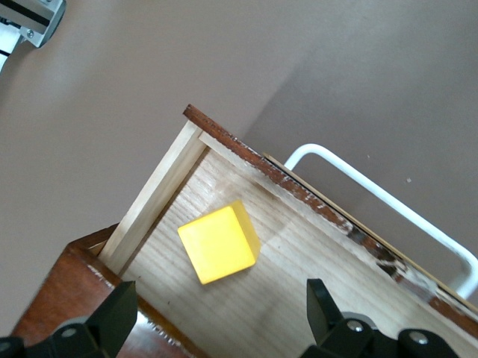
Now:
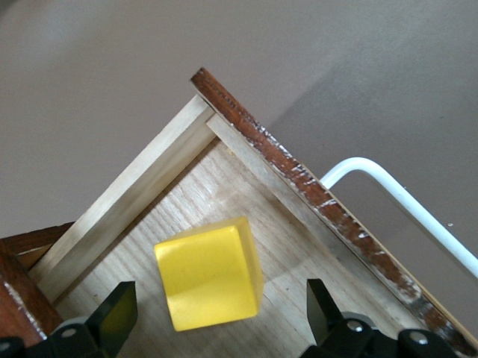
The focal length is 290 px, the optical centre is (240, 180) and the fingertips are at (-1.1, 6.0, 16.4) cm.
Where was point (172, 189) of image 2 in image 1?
[182, 188]
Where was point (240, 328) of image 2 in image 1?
[250, 282]
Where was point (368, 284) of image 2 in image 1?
[327, 230]
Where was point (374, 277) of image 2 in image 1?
[326, 223]
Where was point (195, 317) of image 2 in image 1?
[213, 273]
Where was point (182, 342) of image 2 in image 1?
[208, 299]
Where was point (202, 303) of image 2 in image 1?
[217, 263]
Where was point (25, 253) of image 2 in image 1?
[93, 247]
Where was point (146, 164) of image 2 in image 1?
[162, 174]
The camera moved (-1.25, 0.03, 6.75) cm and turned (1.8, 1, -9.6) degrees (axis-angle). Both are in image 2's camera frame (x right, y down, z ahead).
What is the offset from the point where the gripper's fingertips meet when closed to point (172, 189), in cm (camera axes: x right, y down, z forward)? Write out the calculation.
Match in image 1: (182, 188)
Lens distortion: small
Without the rotation = (182, 188) rotated by (-1.8, -1, 9.6) degrees = (175, 187)
Disparity in x = 175 - 172 = 3 px, too small to triangulate
Depth ≈ 20.2 cm
Right of the camera = (x - centre x) * depth / focal length = (172 - 240) * 20.2 / 290 = -4.7 cm
Down from the camera = (y - centre y) * depth / focal length = (189 - 180) * 20.2 / 290 = 0.6 cm
Offset = (right, down, depth) - fingertips = (-4.7, 0.6, 20.2) - (-1.1, 6.0, 16.4) = (-3.6, -5.4, 3.8) cm
Between the fingers? no
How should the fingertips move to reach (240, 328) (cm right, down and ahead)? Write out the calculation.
Match in image 1: (250, 282)
Lens distortion: small
Without the rotation = (250, 282) rotated by (-1.8, -1, 9.6) degrees = (227, 292)
Disparity in y = 292 - 328 = -36 px
Pixels from centre = 292 - 180 = 112 px
Depth = (focal length * move down - pixels from centre * move ahead) / disparity = (290 * 0.03 - 112 * 6.75) / (-36) = (8.7 - 756) / (-36) = -747.3 / (-36) = 20.8 cm
Right of the camera ≈ 0.0 cm
Down from the camera ≈ 10.8 cm
Offset = (right, down, depth) - fingertips = (0.0, 10.8, 20.8) - (-1.1, 6.0, 16.4) = (1.1, 4.8, 4.4) cm
Between the fingers? no
